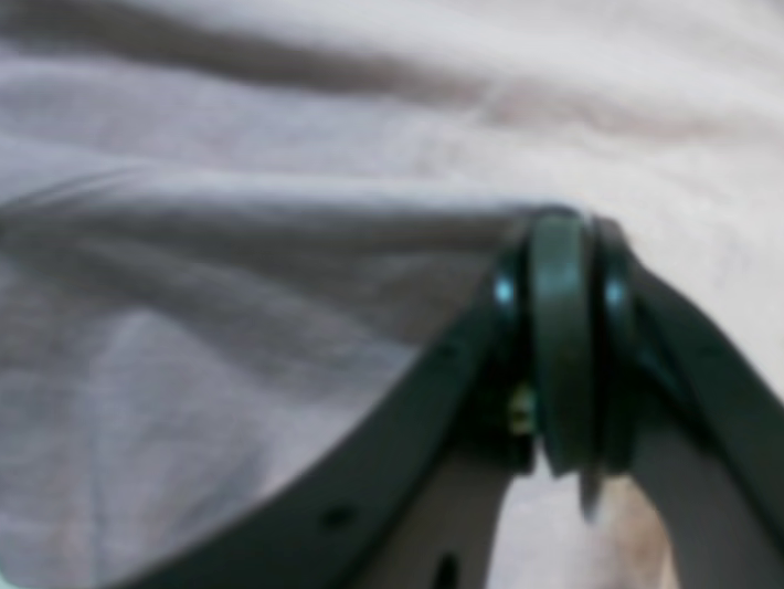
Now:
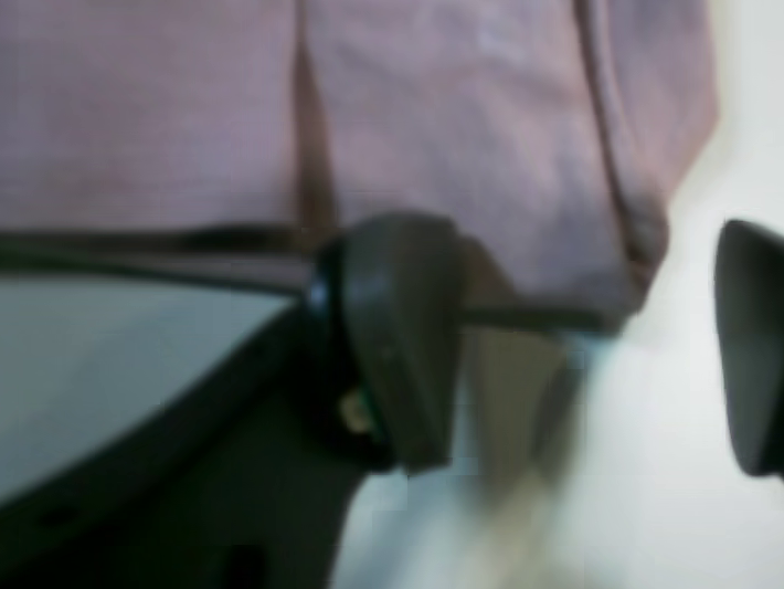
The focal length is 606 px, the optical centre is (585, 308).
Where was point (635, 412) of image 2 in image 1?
out of view
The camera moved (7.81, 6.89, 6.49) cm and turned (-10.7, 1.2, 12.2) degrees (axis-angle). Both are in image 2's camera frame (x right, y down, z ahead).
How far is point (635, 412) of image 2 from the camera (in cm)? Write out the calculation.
In image 1: out of view, so can't triangulate
Estimated depth: about 13.6 cm
